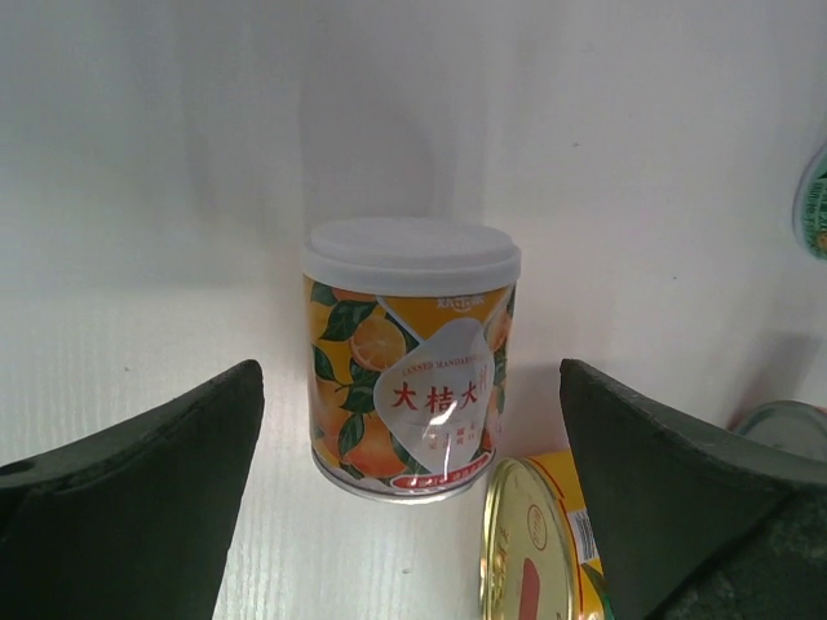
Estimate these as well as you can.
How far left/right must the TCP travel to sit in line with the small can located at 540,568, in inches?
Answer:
right by 2.0 in
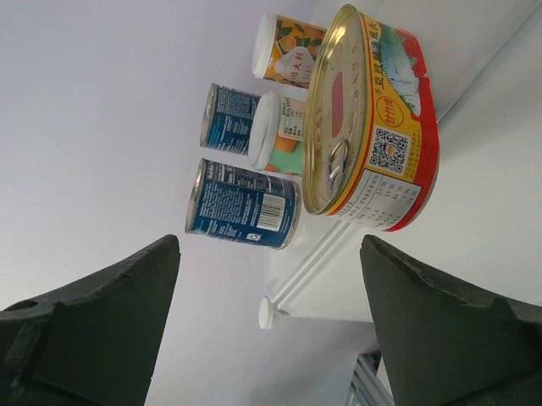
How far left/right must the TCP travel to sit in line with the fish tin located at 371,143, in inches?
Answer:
right by 1.7 in
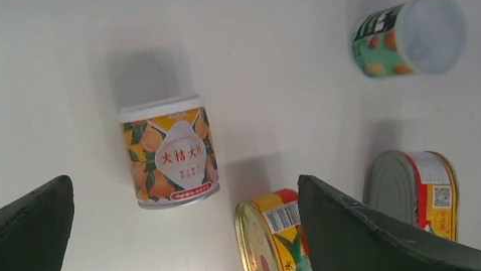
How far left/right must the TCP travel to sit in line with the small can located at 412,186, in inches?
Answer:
right by 7.5 in
